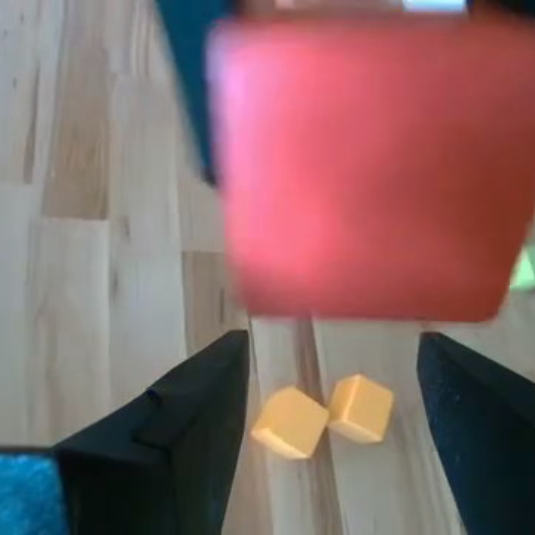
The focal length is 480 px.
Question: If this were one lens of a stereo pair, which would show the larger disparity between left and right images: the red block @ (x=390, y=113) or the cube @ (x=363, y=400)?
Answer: the red block

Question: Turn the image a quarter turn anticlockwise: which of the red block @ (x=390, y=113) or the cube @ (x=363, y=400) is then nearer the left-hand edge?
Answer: the red block

